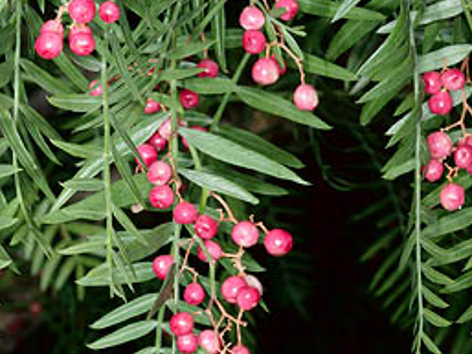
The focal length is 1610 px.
- How far does the dense berry bunch located at x=460, y=142 lie from the point of view of this shot?
A: 43.7 centimeters
B: 20.1 centimeters
- A: 43.7 centimeters
- Estimate how far from the lens the spot at pixel x=83, y=8 is.
A: 79.6 centimeters
B: 41.5 centimeters
- B: 41.5 centimeters
- Next, the distance between the spot at pixel x=274, y=54 and the dense berry bunch located at x=460, y=142.
A: 3.1 centimeters
B: 1.6 centimeters
C: 5.7 centimeters
- C: 5.7 centimeters
- Find the depth of the spot at pixel x=6, y=70.
A: 43.7 centimeters
B: 23.2 centimeters
C: 12.3 centimeters
- A: 43.7 centimeters
